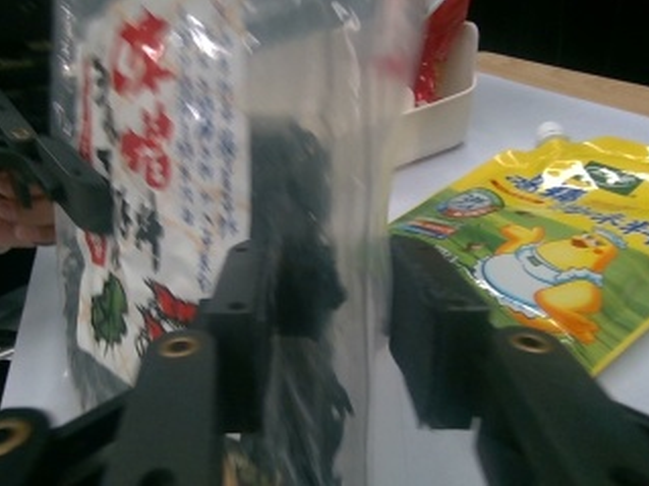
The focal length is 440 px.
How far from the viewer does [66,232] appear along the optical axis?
17.7 centimetres

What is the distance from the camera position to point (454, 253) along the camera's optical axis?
0.243m

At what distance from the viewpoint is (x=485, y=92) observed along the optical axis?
0.472 metres

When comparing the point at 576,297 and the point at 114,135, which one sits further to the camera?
the point at 576,297

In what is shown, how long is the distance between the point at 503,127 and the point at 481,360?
37.6 cm

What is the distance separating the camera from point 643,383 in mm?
195

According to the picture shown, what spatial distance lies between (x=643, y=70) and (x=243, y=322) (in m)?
1.777

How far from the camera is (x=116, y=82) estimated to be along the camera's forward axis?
148 mm

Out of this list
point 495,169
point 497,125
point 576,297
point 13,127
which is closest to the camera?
point 13,127

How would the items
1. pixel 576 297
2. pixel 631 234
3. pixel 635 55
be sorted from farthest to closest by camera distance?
pixel 635 55 → pixel 631 234 → pixel 576 297

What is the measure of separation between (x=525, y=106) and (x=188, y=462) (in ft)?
1.511

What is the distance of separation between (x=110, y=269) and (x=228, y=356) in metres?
0.104

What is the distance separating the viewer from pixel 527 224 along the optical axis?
0.834 feet

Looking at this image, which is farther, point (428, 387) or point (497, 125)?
point (497, 125)

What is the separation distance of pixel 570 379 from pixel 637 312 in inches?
7.09

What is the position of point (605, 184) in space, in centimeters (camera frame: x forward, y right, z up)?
(28.5, 17.3, 3.7)

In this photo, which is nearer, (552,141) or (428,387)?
(428,387)

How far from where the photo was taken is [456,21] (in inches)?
13.07

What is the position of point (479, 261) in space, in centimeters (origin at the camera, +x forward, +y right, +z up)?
(23.5, 7.9, -0.9)

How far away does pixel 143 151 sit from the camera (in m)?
0.141

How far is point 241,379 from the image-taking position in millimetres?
75

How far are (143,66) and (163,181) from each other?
0.130ft

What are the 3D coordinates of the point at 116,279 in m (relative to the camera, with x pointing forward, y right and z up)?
(0.154, -0.075, -0.013)
